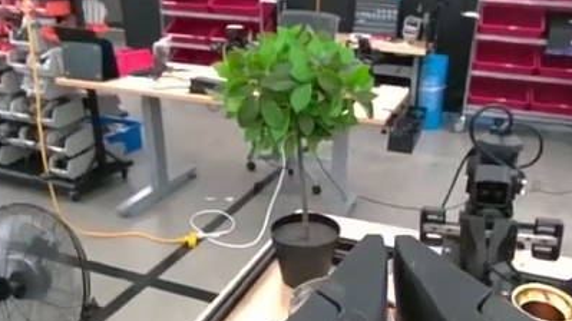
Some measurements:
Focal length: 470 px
Please report the distance between the lens and pixel (32,234). [m] That's 1.77 m.
Guess how far pixel (132,131) is from the lens. [m] Looks like 3.98 m.
How far into the scene is pixel (491,168), counting from the camera? [m] Depth: 0.59 m.
What's the depth of pixel (29,277) in this frame? [m] Around 1.74 m.
